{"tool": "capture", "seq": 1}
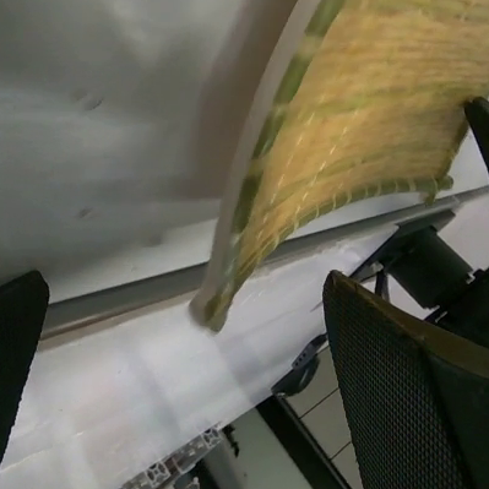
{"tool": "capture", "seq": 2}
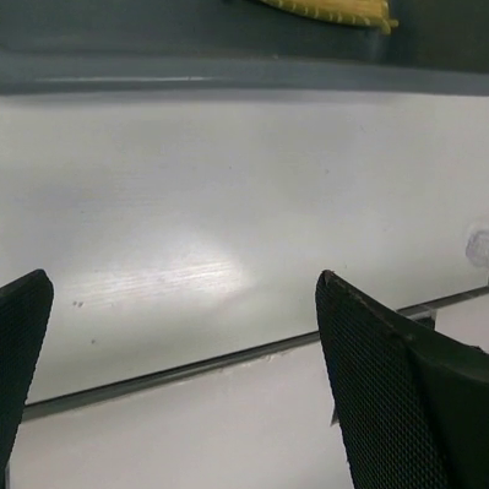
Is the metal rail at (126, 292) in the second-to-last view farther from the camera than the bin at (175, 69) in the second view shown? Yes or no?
no
